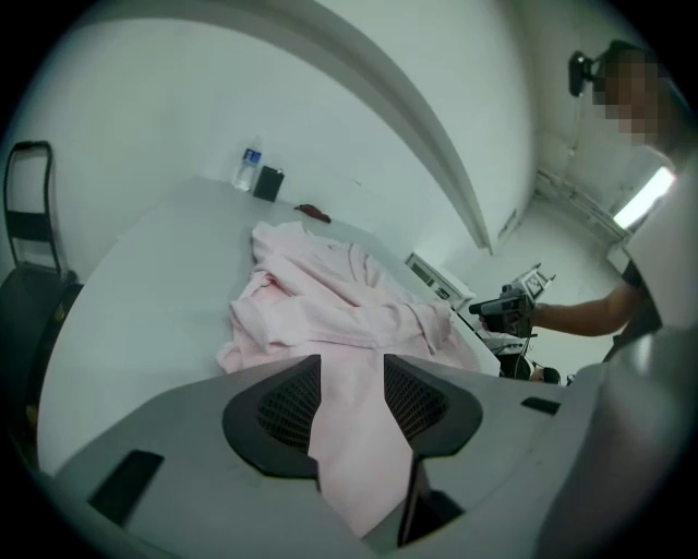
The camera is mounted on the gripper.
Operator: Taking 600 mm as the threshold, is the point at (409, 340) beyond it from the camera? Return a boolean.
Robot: false
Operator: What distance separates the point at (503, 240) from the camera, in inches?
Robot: 94.8 in
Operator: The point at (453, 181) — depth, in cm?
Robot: 109.3 cm
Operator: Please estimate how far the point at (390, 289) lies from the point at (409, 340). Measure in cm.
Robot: 18.4 cm
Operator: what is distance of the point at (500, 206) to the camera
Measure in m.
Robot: 1.471 m
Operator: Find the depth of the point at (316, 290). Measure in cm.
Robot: 29.0 cm
